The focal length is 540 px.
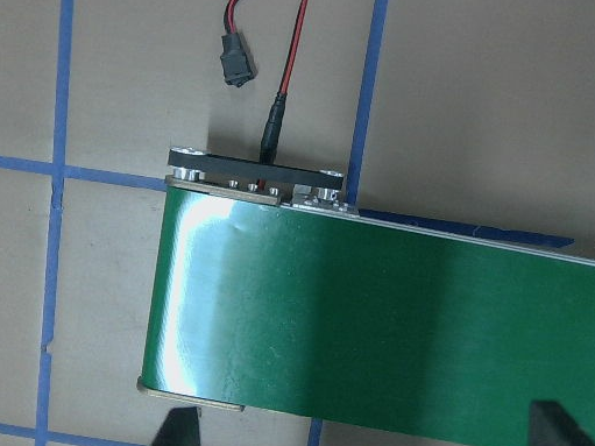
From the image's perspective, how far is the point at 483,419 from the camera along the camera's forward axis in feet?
1.28

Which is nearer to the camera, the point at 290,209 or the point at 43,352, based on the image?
the point at 290,209

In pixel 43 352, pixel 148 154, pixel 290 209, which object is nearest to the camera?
pixel 290 209

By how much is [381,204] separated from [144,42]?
227 millimetres

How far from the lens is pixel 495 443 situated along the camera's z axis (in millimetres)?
392

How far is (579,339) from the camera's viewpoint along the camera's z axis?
0.38m

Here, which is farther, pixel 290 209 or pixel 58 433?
pixel 58 433

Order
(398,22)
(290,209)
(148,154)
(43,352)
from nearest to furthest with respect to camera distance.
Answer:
(290,209) → (398,22) → (148,154) → (43,352)

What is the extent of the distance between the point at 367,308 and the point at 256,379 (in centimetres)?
9.5

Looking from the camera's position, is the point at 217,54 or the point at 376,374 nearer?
the point at 376,374

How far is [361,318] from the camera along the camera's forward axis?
0.38 metres

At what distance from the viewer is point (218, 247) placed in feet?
1.25

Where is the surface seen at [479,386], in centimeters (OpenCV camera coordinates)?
(13.1, 11.8, 38.6)

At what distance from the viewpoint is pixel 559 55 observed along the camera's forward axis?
1.352ft

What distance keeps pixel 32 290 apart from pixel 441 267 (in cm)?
34.1

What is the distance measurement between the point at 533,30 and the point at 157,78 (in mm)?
296

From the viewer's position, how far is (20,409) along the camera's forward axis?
489mm

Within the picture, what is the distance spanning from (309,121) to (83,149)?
185 mm

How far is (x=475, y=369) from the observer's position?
1.260 ft

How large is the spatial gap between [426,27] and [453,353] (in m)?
0.25

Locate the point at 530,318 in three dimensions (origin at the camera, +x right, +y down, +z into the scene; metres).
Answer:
(0.165, 0.068, 0.376)

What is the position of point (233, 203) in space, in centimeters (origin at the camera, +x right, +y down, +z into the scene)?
(-4.4, -1.4, 37.4)

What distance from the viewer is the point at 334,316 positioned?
0.38 m
